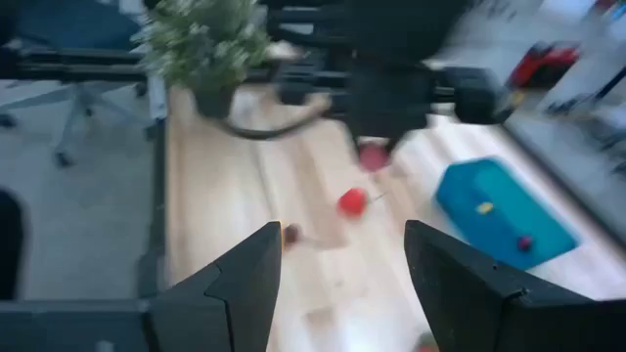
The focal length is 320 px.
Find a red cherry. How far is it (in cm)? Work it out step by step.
Pixel: (353, 200)
Edge pixels: (344, 212), (365, 192)
Size in the image = sqrt((365 - 344)^2 + (212 - 192)^2) = 29 px
Physical size: about 4.4 cm
Depth = focal length * physical size / size in the image = 320 * 4.4 / 29 = 48.6 cm
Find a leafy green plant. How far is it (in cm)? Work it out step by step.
Pixel: (201, 34)
Edge pixels: (149, 44), (267, 44)
Size in the image = 267 - 149 = 118 px
Physical size: about 16.4 cm
Depth = focal length * physical size / size in the image = 320 * 16.4 / 118 = 44.5 cm
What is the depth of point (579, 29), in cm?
407.1
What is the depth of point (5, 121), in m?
1.527
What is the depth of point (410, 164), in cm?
59.4
